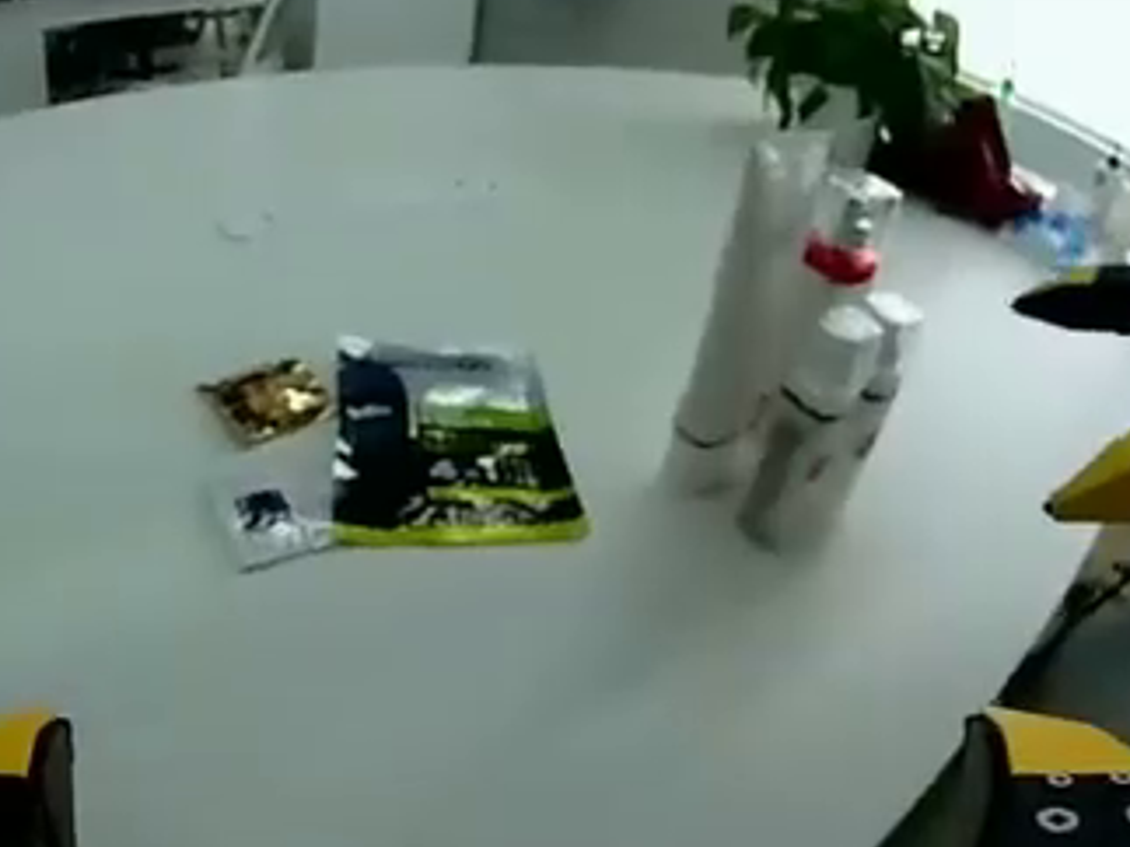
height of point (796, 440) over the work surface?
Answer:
Roughly 6.7 centimetres
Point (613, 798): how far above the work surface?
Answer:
Roughly 0.0 centimetres
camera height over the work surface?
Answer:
Roughly 24.6 centimetres
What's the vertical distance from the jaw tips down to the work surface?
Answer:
Roughly 13.4 centimetres
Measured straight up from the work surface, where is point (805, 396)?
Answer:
Roughly 8.7 centimetres
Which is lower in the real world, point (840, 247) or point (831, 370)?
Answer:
Point (831, 370)
